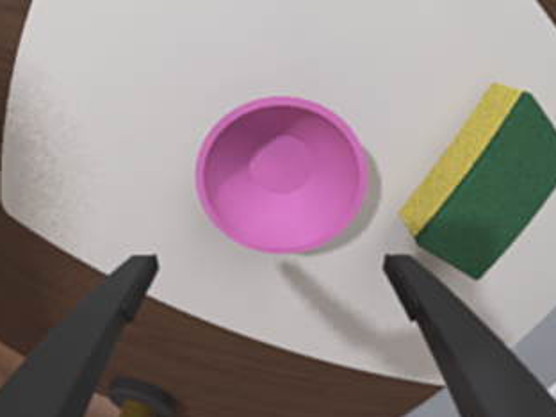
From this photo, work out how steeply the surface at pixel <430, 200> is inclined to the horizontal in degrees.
About 89 deg

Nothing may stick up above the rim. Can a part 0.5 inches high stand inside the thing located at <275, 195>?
Yes

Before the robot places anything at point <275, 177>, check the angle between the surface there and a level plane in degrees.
About 0 deg

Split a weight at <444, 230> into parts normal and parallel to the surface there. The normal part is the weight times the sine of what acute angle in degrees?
About 89 deg

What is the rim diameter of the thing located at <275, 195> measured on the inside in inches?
About 3.0 inches

